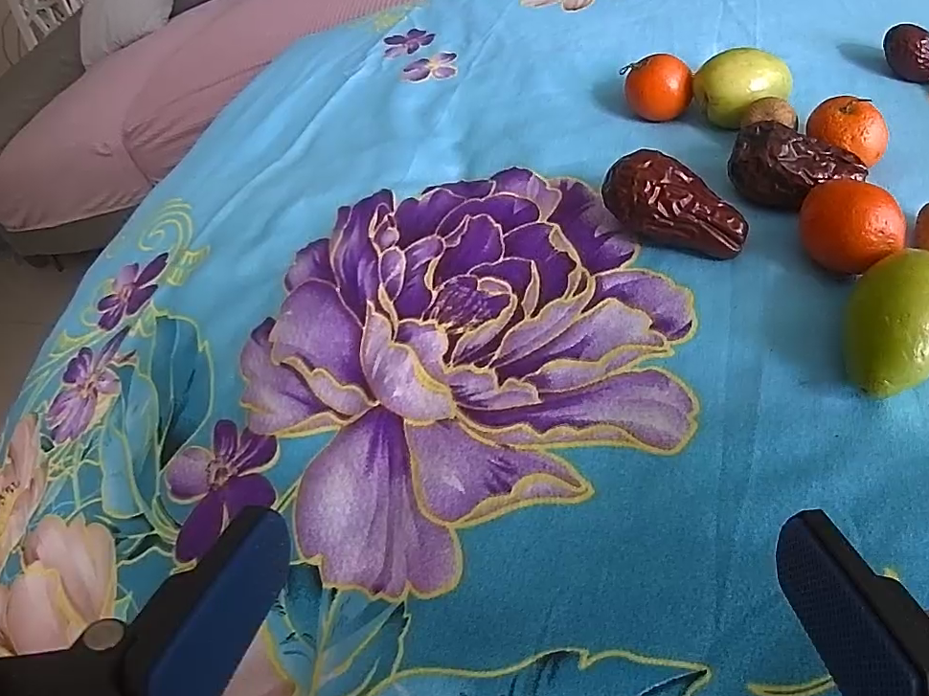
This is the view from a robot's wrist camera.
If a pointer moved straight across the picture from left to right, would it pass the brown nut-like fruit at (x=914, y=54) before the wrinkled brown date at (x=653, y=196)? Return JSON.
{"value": "no"}

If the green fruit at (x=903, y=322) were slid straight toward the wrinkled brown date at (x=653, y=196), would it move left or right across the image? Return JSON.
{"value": "left"}

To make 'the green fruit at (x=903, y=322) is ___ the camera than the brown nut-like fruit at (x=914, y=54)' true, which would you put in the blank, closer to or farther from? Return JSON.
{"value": "closer to"}

